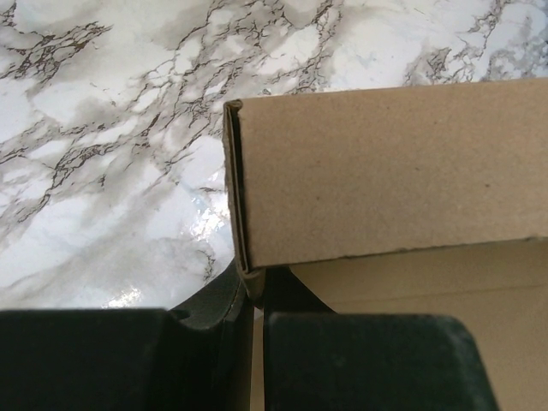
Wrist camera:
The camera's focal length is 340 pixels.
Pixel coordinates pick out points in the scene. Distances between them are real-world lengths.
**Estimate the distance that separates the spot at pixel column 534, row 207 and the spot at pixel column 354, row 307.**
That's roughly 12.4 centimeters.

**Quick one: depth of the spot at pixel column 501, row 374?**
Approximately 18.6 centimeters.

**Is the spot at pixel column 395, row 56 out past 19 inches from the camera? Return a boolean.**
False

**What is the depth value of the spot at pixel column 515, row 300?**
About 19.0 centimeters from the camera.

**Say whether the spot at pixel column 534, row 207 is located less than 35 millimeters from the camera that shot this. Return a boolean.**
False

